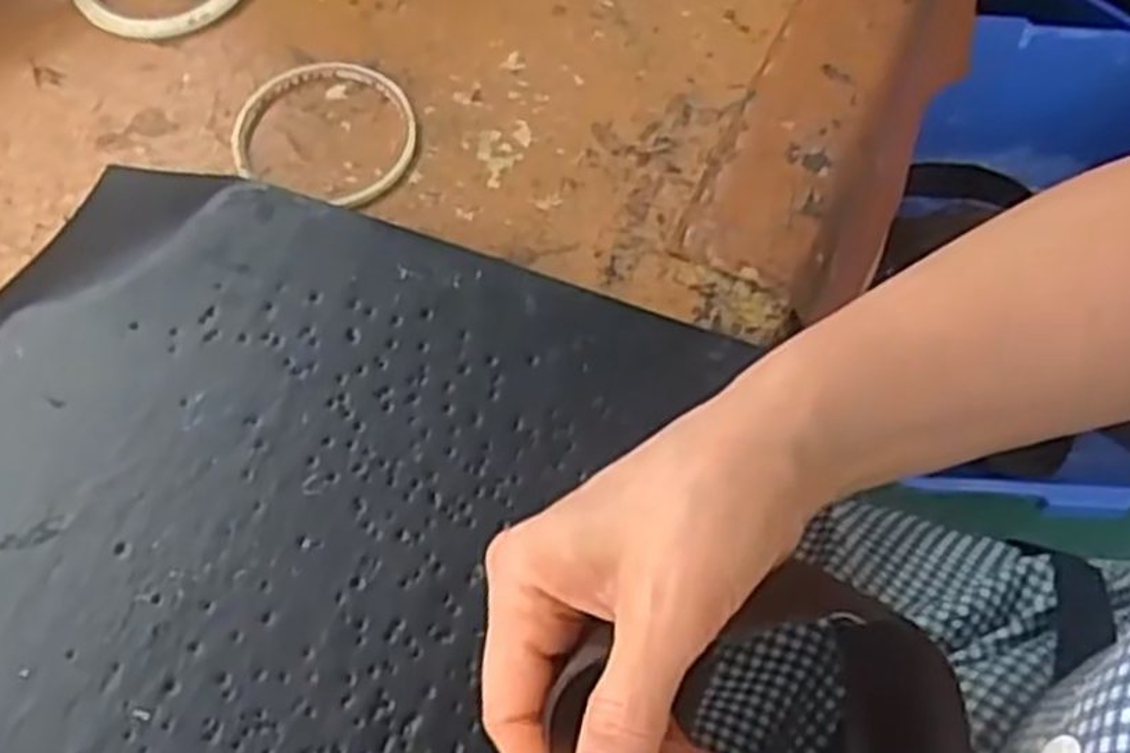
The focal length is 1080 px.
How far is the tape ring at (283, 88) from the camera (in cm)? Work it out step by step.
Edges: (230, 134), (419, 134)
Real span ≈ 8.9 cm
Apparent span = 419 - 230 = 189 px
Distance = focal length × real span / apparent span = 1080 × 8.9 / 189 = 50.9 cm
